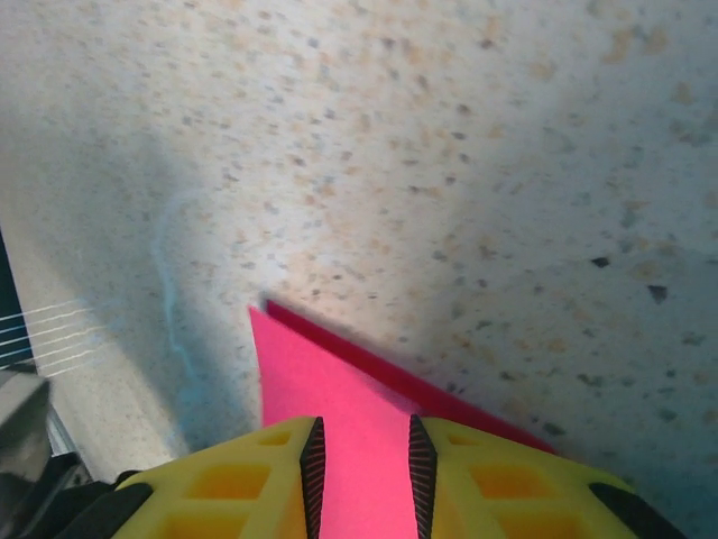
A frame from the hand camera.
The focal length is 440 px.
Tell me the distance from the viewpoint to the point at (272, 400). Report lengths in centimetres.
14.9
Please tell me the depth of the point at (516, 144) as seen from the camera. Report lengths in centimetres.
7.1
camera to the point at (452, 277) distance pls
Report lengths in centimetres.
8.6
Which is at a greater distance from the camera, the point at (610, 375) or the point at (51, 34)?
point at (51, 34)
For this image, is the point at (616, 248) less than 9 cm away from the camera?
Yes.
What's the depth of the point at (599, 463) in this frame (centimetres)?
7.4
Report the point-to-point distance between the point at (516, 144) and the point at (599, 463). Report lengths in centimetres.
5.6
